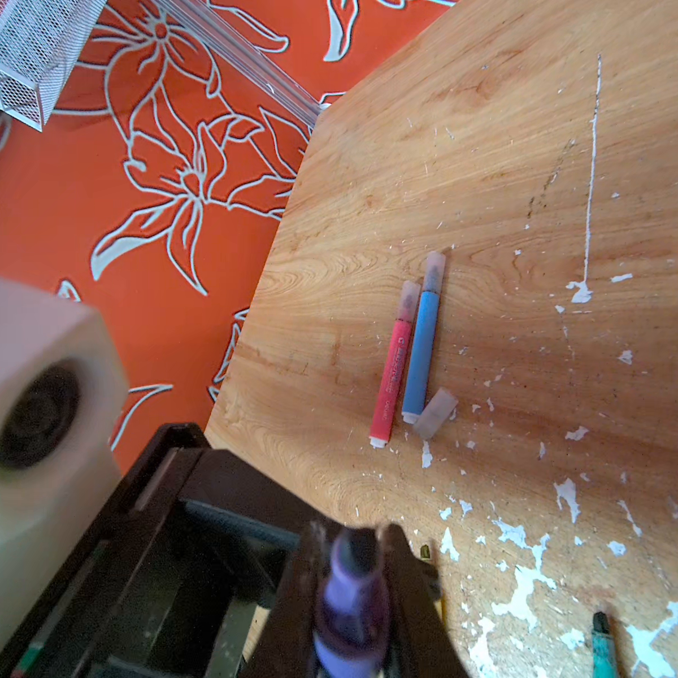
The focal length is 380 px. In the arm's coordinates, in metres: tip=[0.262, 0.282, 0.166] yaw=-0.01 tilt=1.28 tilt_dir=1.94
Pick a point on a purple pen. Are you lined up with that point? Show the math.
Purple pen: pixel (351, 593)
Spot straight below the gripper: (348, 544)
Gap right in the image ≈ 0.019 m
Gap up in the image ≈ -0.011 m
Image right, in the arm's axes = (cos(yaw), sin(yaw)) = (cos(-0.01), sin(-0.01)) = (1.000, -0.010)
Image up, in the arm's axes = (-sin(yaw), cos(yaw)) = (0.010, 1.000)
Move = gap right × image right + gap up × image up = 0.019 × (1.000, -0.010) + (-0.011) × (0.010, 1.000) = (0.019, -0.011) m
New position = tip + move = (0.262, 0.282) + (0.019, -0.011) = (0.281, 0.271) m
Length of the move = √(0.019² + (-0.011)²) = 0.022 m
Lined up (within 0.02 m)? 0.022 ≥ 0.02, so no
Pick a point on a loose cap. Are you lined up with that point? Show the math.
Loose cap: pixel (435, 414)
Spot straight below the gripper: (348, 544)
Gap right in the image ≈ -0.077 m (measured in the arm's xy plane; from this camera angle, the point appears right of the landing spot)
Gap up in the image ≈ 0.097 m
Image right, in the arm's axes = (cos(yaw), sin(yaw)) = (cos(-0.01), sin(-0.01)) = (1.000, -0.010)
Image up, in the arm's axes = (-sin(yaw), cos(yaw)) = (0.010, 1.000)
Move = gap right × image right + gap up × image up = -0.077 × (1.000, -0.010) + 0.097 × (0.010, 1.000) = (-0.076, 0.098) m
New position = tip + move = (0.262, 0.282) + (-0.076, 0.098) = (0.186, 0.380) m
Length of the move = √((-0.076)² + 0.098²) = 0.124 m
Lined up (within 0.02 m)? 0.124 ≥ 0.02, so no
